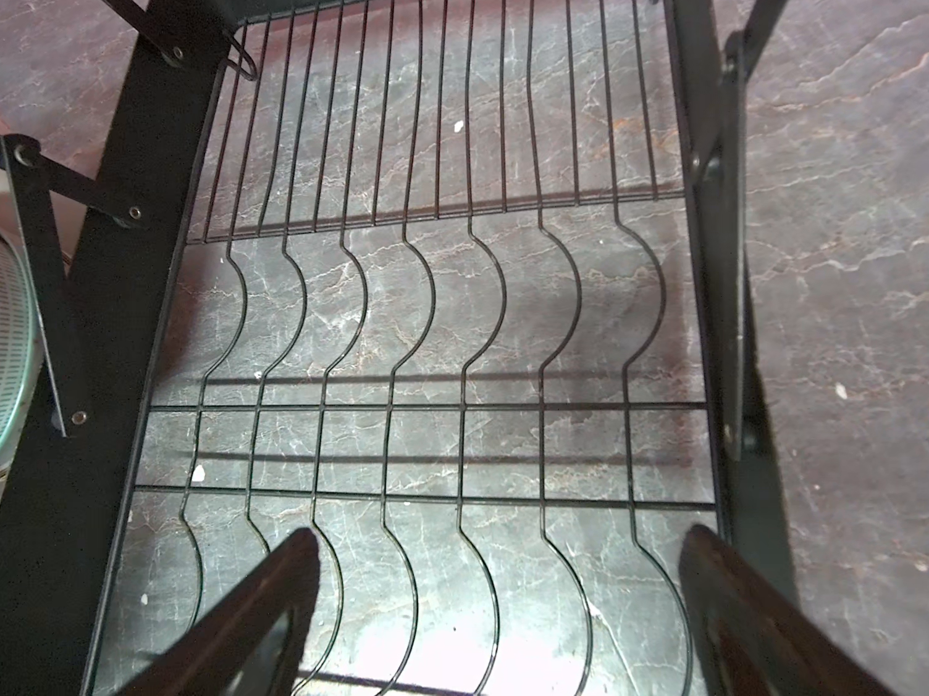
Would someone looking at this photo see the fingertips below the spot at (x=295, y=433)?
Yes.
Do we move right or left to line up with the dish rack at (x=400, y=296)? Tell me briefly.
Left.
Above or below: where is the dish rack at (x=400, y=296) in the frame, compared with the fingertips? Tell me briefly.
In the frame, the dish rack at (x=400, y=296) is above the fingertips.
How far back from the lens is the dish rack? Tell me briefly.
9.1 inches or so.
